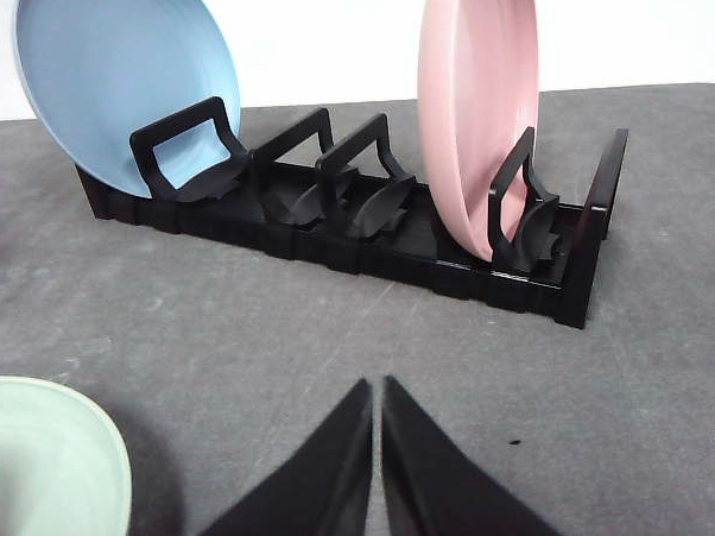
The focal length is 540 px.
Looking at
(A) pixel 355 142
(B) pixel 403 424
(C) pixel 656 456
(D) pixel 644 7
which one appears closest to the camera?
(B) pixel 403 424

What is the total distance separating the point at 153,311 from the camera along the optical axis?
1.162 feet

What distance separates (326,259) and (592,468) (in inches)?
8.45

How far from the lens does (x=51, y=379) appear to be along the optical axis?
1.014 feet

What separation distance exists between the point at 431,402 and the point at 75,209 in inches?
15.04

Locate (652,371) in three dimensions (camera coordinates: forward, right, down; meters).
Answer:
(0.279, 0.155, 0.054)

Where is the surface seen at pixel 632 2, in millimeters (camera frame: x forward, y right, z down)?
(626, 324, -313)

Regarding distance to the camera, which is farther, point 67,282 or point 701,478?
point 67,282

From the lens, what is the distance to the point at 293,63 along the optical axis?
2.245 feet

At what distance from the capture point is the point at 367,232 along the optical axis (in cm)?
38.1

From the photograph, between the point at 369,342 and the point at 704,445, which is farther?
the point at 369,342

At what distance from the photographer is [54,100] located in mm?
389

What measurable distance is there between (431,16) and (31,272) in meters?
0.34

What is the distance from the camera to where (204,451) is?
0.26 m

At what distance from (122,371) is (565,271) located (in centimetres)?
25.9

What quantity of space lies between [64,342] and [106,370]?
0.143 ft

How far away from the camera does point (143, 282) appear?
1.264 feet

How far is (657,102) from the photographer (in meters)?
0.62

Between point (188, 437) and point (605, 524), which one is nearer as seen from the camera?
point (605, 524)

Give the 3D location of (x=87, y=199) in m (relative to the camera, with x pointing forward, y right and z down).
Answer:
(0.507, -0.249, -0.064)

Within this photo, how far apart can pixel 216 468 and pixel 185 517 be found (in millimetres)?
25

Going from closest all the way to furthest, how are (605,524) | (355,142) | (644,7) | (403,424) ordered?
(403,424), (605,524), (355,142), (644,7)

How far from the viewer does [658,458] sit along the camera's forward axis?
0.776 ft
